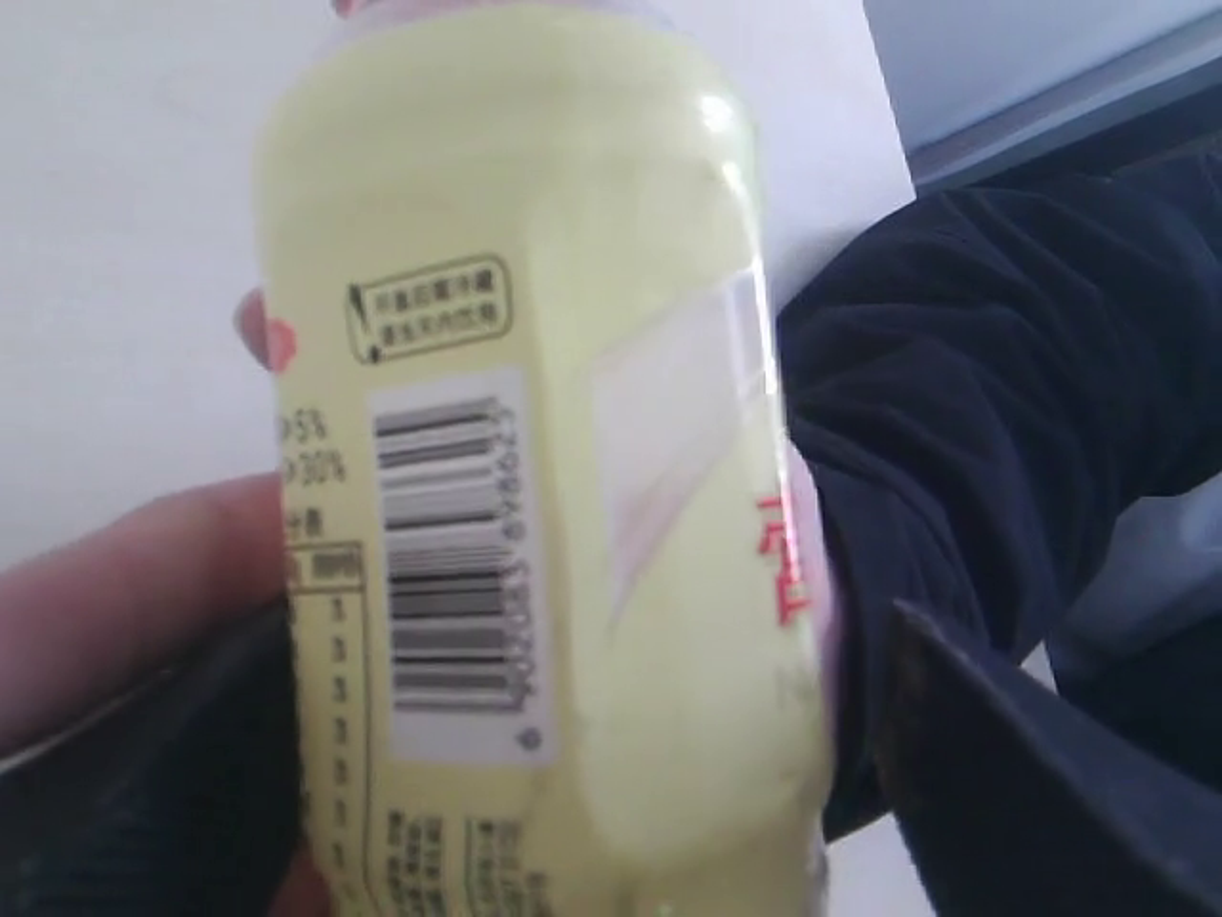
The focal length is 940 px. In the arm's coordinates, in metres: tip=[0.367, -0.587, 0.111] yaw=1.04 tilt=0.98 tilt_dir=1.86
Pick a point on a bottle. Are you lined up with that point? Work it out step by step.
Bottle: at (556, 478)
Going straight down, the gripper lands at: (209, 680)
Gap right in the image ≈ -0.035 m (measured in the arm's xy plane; from this camera angle, the point appears right of the landing spot)
Gap up in the image ≈ 0.014 m
Image right, in the arm's axes = (cos(yaw), sin(yaw)) = (cos(1.04), sin(1.04)) = (0.506, 0.862)
Image up, in the arm's axes = (-sin(yaw), cos(yaw)) = (-0.862, 0.506)
Move = gap right × image right + gap up × image up = -0.035 × (0.506, 0.862) + 0.014 × (-0.862, 0.506) = (-0.030, -0.023) m
New position = tip + move = (0.367, -0.587) + (-0.030, -0.023) = (0.337, -0.610) m
Distance to move = √((-0.030)² + (-0.023)²) = 0.038 m
Lined up (within 0.02 m)? 0.038 ≥ 0.02, so no
